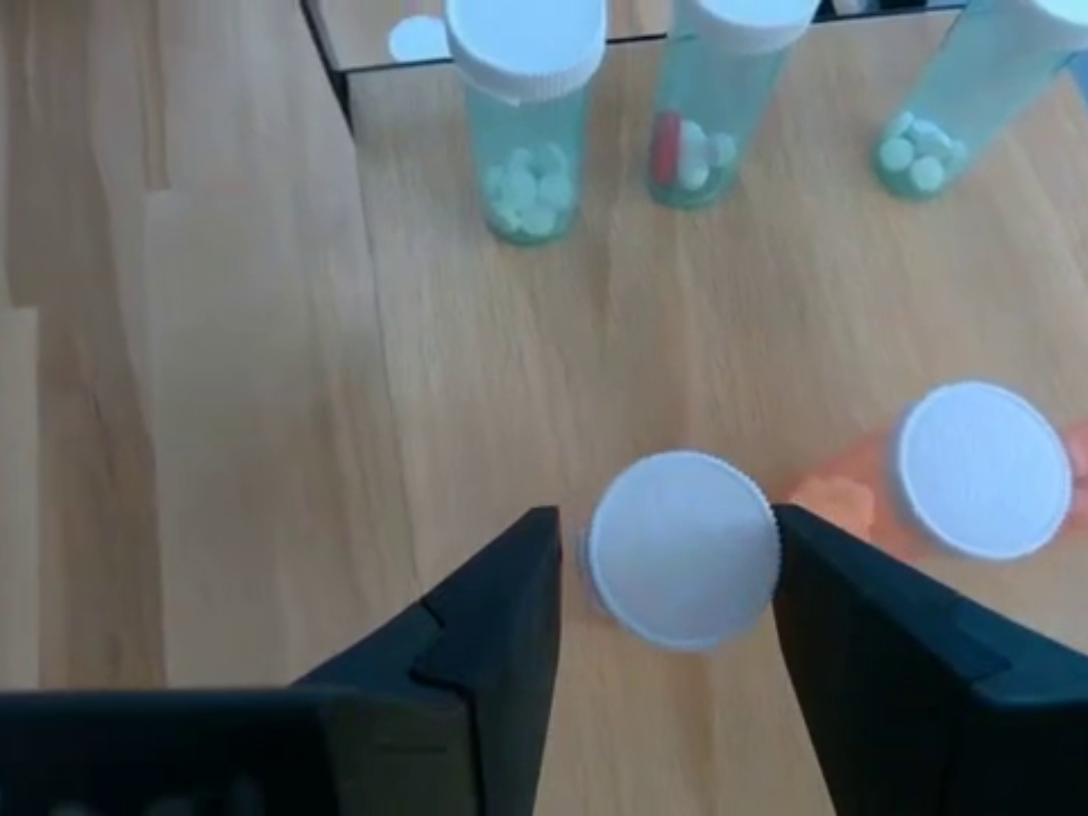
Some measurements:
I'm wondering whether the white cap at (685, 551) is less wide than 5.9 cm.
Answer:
Yes.
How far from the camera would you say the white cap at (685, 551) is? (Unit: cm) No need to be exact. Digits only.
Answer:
10
